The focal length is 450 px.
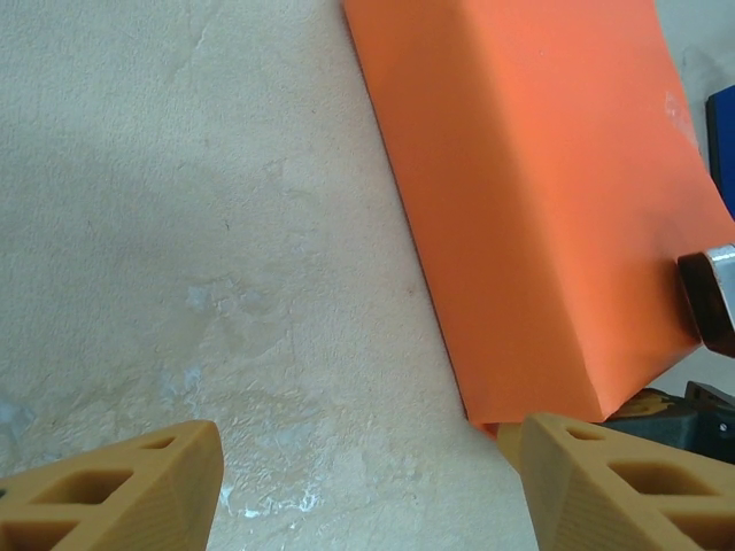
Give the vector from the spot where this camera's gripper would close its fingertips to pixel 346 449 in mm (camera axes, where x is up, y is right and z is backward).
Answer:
(-36, -7, -83)

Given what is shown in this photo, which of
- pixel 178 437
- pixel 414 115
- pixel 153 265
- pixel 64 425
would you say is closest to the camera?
pixel 178 437

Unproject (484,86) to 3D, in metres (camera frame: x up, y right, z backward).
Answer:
(0.068, 0.044, -0.162)

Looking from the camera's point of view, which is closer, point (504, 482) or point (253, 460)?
point (253, 460)

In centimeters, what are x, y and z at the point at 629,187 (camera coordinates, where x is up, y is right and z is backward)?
(3.6, 11.2, -18.7)

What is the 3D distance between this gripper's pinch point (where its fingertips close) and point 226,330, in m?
0.087

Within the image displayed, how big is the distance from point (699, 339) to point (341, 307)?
0.508 feet

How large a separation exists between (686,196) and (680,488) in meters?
0.192

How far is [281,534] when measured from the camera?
6.24 inches

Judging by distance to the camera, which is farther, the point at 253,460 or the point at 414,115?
the point at 414,115

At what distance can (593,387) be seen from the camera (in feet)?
0.498

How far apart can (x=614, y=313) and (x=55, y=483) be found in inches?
6.70

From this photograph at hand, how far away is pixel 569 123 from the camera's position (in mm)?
174

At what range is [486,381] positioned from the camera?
0.629 ft

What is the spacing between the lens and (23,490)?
0.065 metres

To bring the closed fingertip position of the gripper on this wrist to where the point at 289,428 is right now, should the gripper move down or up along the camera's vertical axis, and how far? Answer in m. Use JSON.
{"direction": "down", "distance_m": 0.024}

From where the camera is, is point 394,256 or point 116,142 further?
point 394,256

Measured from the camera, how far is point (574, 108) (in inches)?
7.04

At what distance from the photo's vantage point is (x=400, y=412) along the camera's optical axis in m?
0.192

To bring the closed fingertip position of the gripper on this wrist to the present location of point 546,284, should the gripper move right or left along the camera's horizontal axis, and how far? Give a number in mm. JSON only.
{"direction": "right", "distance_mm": 64}

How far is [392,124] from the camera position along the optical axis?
0.682 feet

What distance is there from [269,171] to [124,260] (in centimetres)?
6.6

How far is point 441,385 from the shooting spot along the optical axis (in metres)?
0.206

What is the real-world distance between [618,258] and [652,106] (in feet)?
0.312

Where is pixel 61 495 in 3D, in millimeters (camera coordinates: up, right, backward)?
(-34, -46, -68)

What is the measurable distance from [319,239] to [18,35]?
12.4 cm

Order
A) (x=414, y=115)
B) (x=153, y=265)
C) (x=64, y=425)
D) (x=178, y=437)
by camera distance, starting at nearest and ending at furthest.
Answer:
(x=178, y=437) < (x=64, y=425) < (x=153, y=265) < (x=414, y=115)
